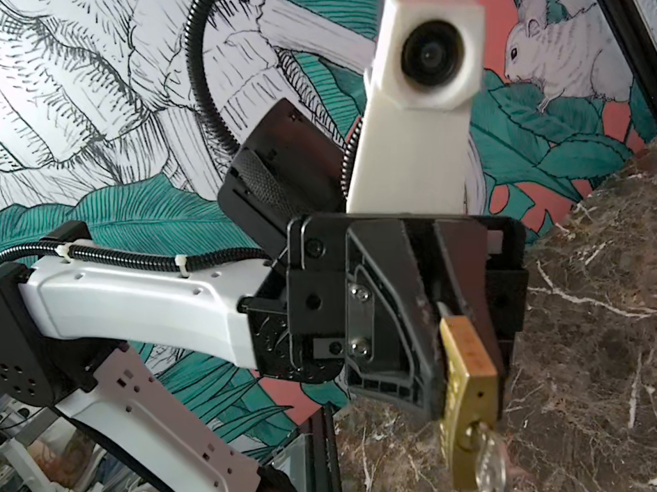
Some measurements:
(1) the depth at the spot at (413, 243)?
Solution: 17.7 centimetres
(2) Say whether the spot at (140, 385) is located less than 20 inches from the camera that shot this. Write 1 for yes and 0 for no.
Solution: 1
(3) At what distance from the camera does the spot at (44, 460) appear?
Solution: 119.3 centimetres
